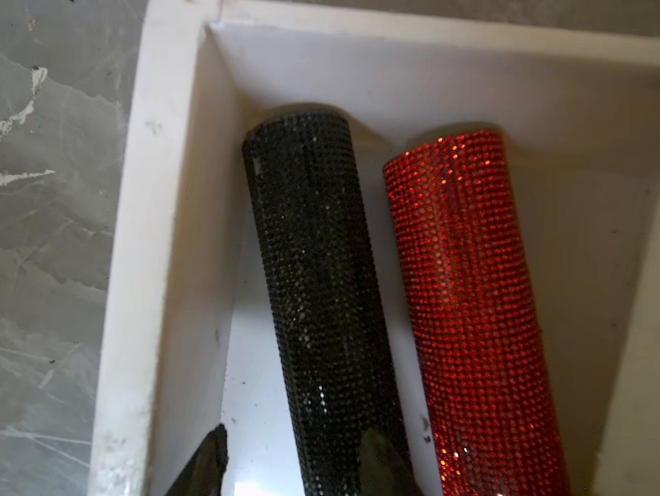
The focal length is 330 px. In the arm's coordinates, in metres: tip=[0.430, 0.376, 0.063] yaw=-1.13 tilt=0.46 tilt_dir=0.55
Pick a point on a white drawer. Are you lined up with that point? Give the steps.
White drawer: at (165, 178)
Where the gripper would land: (290, 431)
Error right in the image: about -0.028 m
Error up in the image: about 0.069 m
Image right, in the arm's axes = (cos(yaw), sin(yaw)) = (cos(-1.13), sin(-1.13)) = (0.427, -0.904)
Image up, in the arm's axes = (-sin(yaw), cos(yaw)) = (0.904, 0.427)
Move = error right * image right + error up * image up = -0.028 * (0.427, -0.904) + 0.069 * (0.904, 0.427) = (0.050, 0.055) m
Goal = tip + move = (0.430, 0.376) + (0.050, 0.055) = (0.480, 0.431) m
Distance to move = sqrt(0.050^2 + 0.055^2) = 0.074 m
Lined up (within 0.02 m)? 0.074 >= 0.02, so no
